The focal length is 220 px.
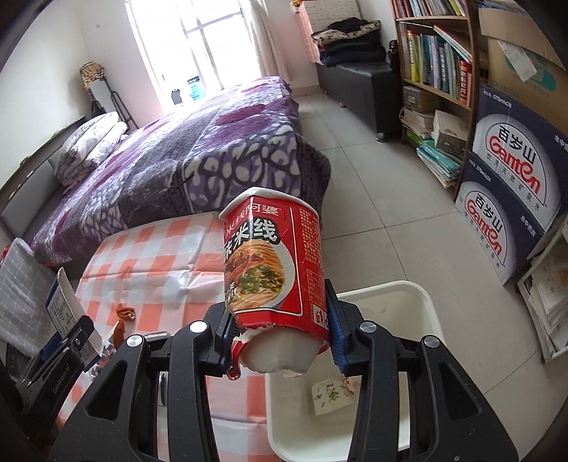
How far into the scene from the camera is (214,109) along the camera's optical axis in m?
0.895

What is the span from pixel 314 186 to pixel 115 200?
0.592 m

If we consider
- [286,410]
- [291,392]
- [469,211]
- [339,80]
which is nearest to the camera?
[286,410]

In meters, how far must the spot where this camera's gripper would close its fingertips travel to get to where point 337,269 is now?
0.498

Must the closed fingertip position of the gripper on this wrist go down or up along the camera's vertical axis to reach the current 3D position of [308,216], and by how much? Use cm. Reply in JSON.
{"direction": "up", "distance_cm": 4.5}

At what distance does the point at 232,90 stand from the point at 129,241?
1.299 metres

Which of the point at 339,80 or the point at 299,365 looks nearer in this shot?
the point at 299,365

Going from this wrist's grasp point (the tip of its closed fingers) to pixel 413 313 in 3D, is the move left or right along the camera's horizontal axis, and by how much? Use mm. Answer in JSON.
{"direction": "right", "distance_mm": 187}

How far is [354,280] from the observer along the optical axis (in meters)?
0.563

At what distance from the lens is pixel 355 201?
76.7 cm

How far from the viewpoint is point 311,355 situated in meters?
0.082

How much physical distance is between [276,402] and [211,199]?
43.3cm

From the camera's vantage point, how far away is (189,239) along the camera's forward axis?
425mm

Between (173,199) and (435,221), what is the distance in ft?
2.624

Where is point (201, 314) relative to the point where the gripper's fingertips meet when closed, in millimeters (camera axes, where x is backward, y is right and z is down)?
(-171, -128, 89)

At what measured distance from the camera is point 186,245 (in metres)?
0.413

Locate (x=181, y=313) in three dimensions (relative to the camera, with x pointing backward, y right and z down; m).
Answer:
(-0.303, -0.164, 0.130)

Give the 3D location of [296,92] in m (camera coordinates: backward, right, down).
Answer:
(-1.990, 0.128, -1.482)

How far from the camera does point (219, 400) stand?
207mm

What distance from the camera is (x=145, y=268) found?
38.2 centimetres

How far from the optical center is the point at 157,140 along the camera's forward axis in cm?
81.8

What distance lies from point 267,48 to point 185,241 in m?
2.155

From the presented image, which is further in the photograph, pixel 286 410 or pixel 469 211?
pixel 469 211

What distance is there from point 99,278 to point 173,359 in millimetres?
556

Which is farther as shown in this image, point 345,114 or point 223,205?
point 345,114

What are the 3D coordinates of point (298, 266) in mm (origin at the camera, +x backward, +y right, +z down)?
(-94, 6, 15)

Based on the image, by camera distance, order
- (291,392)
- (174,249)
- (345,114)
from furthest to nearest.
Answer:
(345,114) → (174,249) → (291,392)
